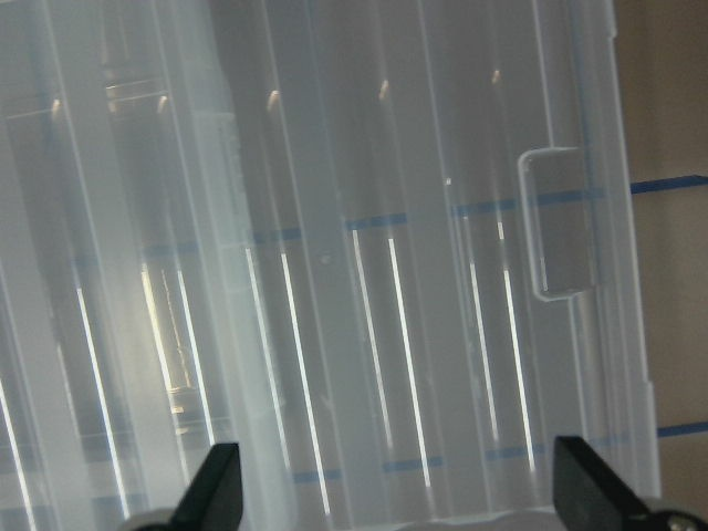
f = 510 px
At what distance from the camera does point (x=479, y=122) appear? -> 46.7 cm
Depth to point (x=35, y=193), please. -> 47.2 cm
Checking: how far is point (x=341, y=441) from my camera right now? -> 50.0 cm
